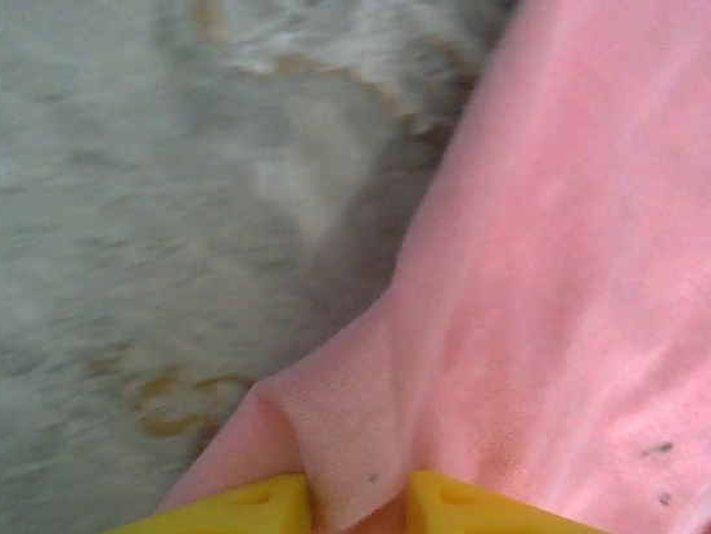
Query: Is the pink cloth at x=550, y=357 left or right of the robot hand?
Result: Confirmed: right.
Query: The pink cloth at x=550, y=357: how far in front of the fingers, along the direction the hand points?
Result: Approx. 1.8 centimetres.
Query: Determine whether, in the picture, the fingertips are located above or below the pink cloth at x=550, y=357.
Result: In the picture, the fingertips are below the pink cloth at x=550, y=357.
